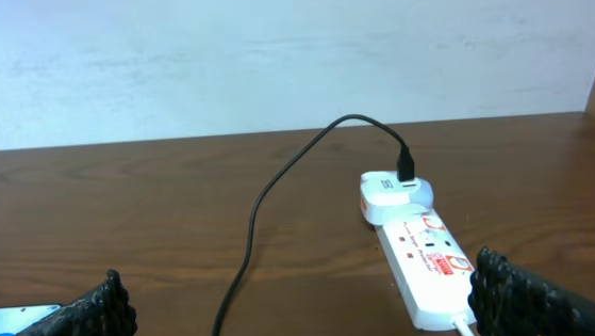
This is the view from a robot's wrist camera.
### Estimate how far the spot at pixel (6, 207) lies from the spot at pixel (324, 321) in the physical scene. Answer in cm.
45.9 cm

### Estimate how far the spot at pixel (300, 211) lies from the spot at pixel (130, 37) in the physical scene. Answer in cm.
39.7 cm

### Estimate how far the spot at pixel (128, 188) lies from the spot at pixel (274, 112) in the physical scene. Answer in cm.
27.2 cm

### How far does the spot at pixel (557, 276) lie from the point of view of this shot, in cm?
31.1 cm

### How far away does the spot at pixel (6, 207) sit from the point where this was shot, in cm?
45.7 cm

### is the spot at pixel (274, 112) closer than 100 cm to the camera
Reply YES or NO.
YES

